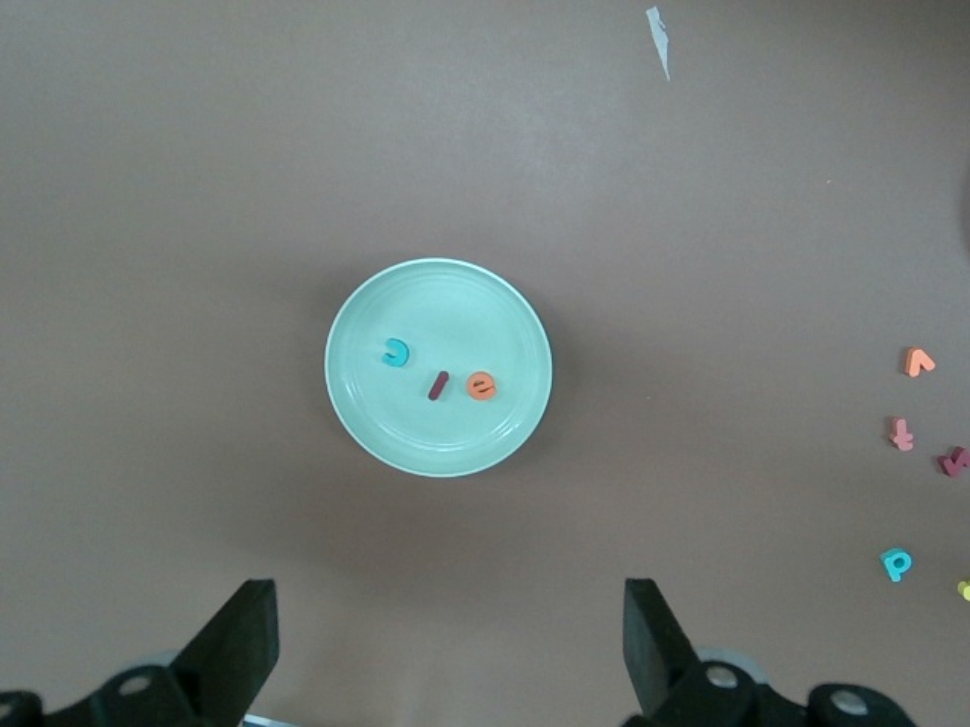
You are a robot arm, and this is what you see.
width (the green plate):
196 millimeters
